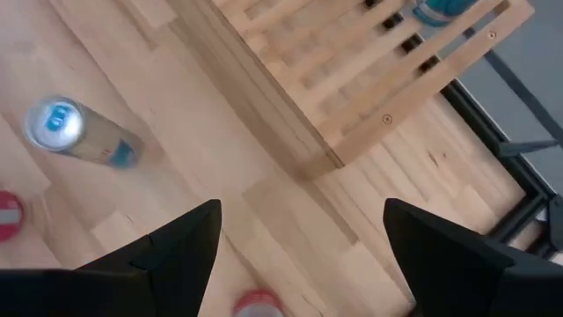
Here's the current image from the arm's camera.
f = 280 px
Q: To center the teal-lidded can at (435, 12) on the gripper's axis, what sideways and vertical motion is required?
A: 12.6 centimetres right; 9.1 centimetres up
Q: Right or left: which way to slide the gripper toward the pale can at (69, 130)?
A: left
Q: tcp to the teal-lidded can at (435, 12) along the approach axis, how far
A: 18.0 centimetres
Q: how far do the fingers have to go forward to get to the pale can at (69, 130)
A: 14.9 centimetres
